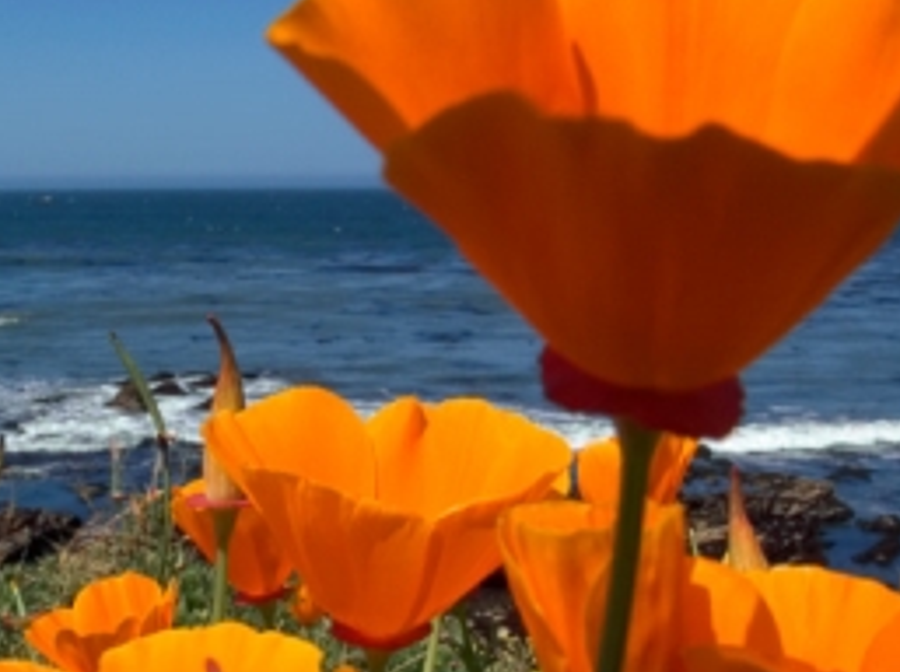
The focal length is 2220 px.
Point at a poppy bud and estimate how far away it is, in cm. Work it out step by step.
Location: (222, 404)
Edge pixels: (218, 505), (222, 327)
Size in the image = √((222 − 218)² + (505 − 327)²) = 178 px
Real size ≈ 2.7 cm
Depth = focal length × real size / size in the image = 2220 × 2.7 / 178 = 33.7 cm
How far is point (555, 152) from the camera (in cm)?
18.7
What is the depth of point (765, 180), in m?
0.185
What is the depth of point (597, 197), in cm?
18.8
